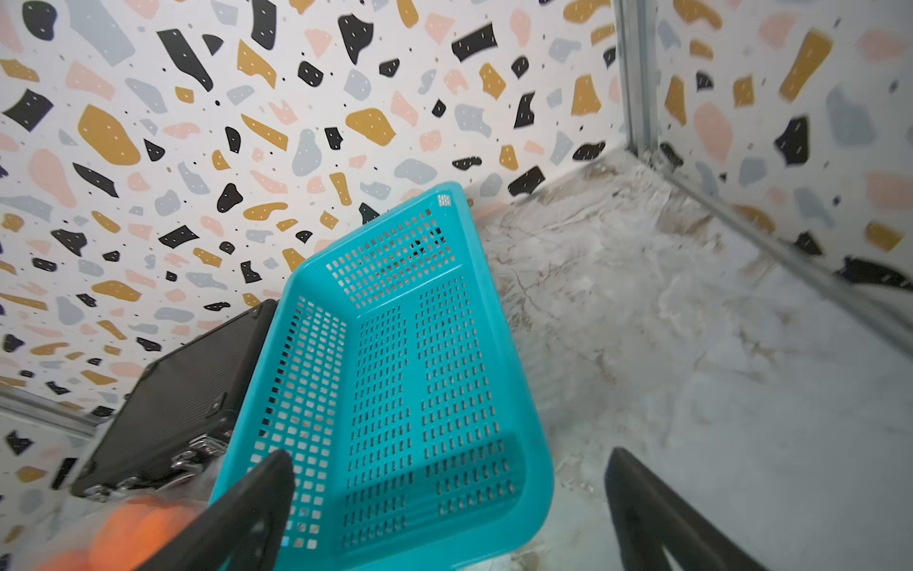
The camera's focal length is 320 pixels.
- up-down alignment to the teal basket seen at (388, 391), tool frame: down by 178 mm
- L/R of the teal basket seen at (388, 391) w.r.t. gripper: left
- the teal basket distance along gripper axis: 213 mm
